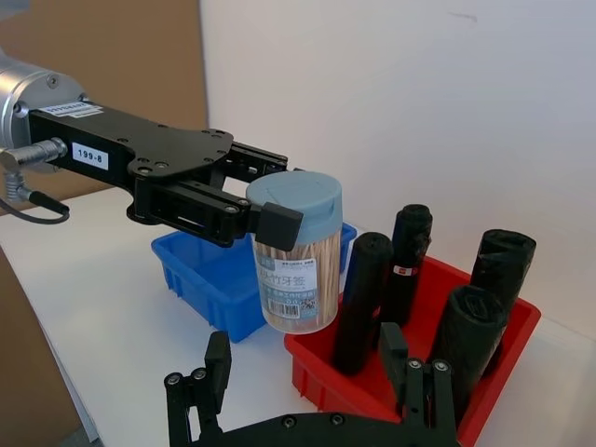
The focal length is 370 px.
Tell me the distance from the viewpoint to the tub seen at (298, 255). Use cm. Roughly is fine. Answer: Maybe 18 cm.
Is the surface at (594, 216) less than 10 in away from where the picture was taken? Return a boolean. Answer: false
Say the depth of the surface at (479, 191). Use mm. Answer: Around 505 mm.
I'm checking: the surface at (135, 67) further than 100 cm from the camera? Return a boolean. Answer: false
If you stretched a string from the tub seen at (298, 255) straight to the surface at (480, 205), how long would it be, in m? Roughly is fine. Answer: Best guess: 0.42 m.
